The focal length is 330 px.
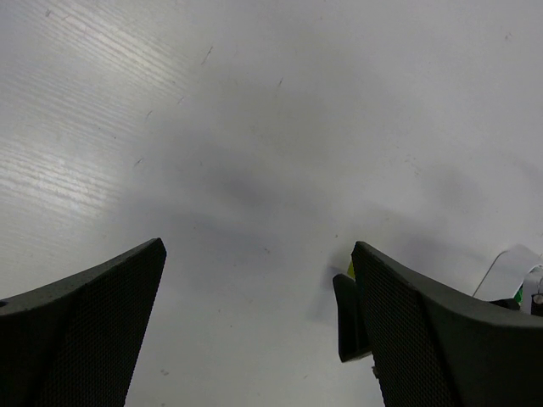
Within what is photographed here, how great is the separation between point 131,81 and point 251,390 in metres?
0.34

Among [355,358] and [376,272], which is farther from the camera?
[355,358]

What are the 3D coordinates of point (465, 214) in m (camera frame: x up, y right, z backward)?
(-0.011, 0.236, -0.399)

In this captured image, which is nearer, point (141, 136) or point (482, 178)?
point (141, 136)

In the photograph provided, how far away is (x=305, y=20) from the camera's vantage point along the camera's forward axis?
0.912 feet

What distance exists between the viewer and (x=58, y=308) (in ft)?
0.25

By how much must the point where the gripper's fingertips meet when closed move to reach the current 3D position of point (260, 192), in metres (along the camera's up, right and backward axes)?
(0.030, -0.003, -0.160)

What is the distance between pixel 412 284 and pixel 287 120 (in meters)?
0.23

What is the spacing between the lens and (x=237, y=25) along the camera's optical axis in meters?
0.26

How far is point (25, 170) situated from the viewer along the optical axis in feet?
0.81

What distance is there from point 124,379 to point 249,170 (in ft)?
0.69

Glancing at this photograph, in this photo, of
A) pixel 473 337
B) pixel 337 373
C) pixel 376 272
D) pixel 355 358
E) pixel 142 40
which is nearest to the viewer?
pixel 473 337

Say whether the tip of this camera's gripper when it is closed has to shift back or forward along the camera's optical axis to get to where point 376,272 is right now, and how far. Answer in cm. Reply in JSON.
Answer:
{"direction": "back", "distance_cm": 3.1}

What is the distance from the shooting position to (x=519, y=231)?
1.444ft

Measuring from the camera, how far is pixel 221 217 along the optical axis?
0.30 metres

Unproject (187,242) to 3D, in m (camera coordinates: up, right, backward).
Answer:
(-0.033, -0.075, -0.300)

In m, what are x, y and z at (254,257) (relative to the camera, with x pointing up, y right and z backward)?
(-0.051, -0.016, -0.325)

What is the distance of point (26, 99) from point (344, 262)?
0.32m

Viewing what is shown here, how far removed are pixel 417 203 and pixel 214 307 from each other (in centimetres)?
24.7

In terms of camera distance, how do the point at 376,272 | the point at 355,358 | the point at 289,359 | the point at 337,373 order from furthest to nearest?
the point at 337,373
the point at 289,359
the point at 355,358
the point at 376,272

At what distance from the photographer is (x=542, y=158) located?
1.361ft

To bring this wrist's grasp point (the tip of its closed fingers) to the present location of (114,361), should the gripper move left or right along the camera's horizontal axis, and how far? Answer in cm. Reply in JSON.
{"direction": "left", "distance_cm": 4.3}

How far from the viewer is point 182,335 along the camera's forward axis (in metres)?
0.33

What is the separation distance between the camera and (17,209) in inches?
9.88

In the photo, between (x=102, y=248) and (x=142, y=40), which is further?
(x=102, y=248)

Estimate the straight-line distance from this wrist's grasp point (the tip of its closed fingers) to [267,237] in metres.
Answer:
0.17

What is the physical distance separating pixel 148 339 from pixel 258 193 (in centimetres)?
17.4
